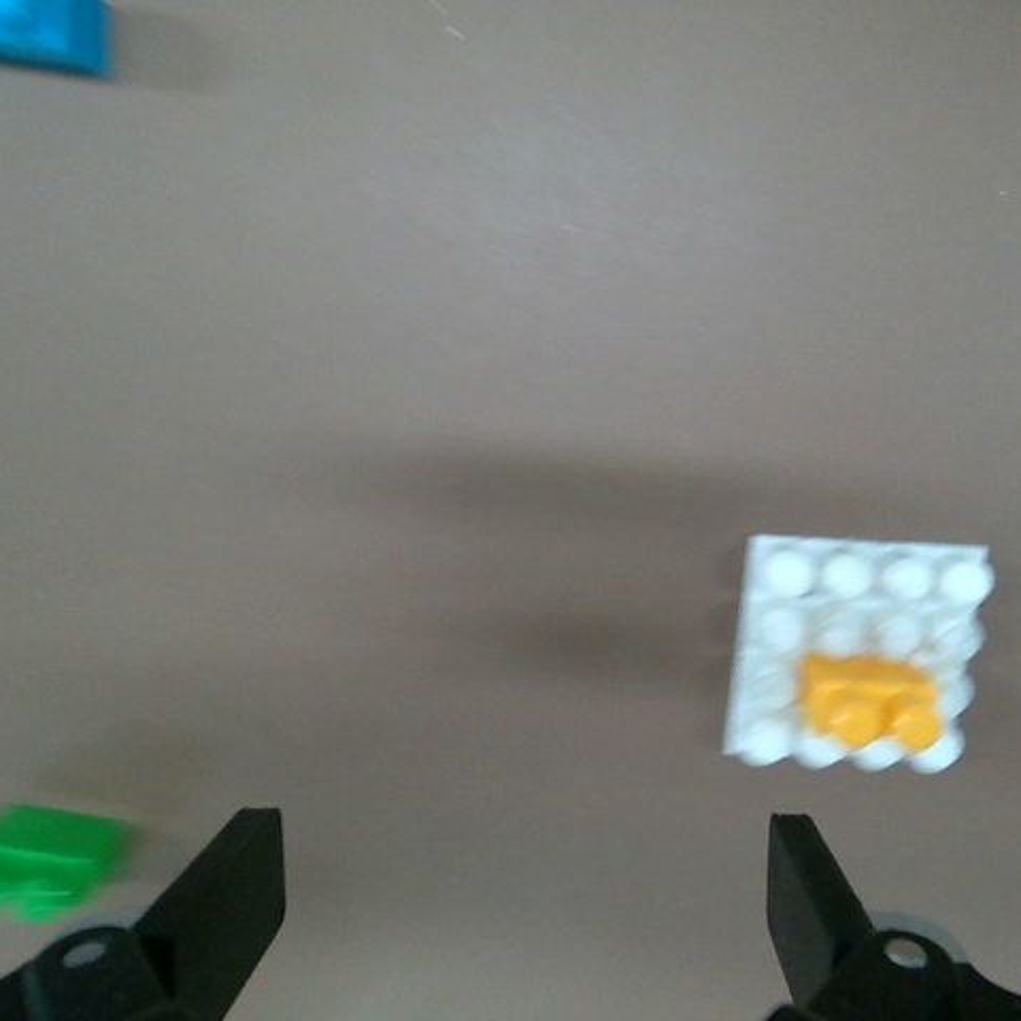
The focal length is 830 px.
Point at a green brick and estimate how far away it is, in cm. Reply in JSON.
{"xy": [32, 864], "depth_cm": 42.9}
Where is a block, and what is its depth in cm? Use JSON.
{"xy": [868, 700], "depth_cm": 41.6}
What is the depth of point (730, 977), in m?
0.512
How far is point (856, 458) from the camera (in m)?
0.439
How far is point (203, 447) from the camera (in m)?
0.424
